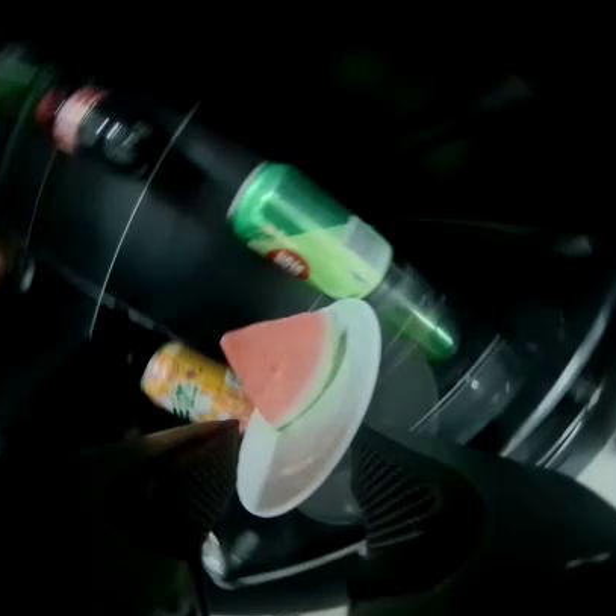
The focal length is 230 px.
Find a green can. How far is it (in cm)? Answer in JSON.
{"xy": [279, 214], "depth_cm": 12.8}
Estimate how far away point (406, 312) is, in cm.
16.7
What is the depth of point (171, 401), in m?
0.185
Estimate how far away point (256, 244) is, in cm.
14.6
